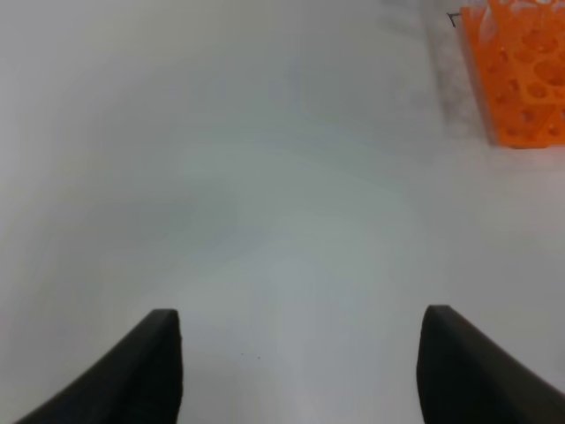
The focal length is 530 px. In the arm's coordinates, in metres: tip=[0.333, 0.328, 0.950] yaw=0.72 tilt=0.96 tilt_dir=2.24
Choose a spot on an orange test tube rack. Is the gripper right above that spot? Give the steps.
Orange test tube rack: pixel (522, 80)
Spot straight below the gripper: below the image
Error right in the image ≈ 0.198 m
Error up in the image ≈ 0.277 m
Image right, in the arm's axes = (cos(yaw), sin(yaw)) = (cos(0.72), sin(0.72)) = (0.752, 0.659)
Image up, in the arm's axes = (-sin(yaw), cos(yaw)) = (-0.659, 0.752)
Move = error right × image right + error up × image up = 0.198 × (0.752, 0.659) + 0.277 × (-0.659, 0.752) = (-0.034, 0.339) m
Target = tip + move = (0.333, 0.328) + (-0.034, 0.339) = (0.299, 0.667) m
Length of the move = √((-0.034)² + 0.339²) = 0.341 m
Lined up (within 0.02 m)? 0.341 ≥ 0.02, so no
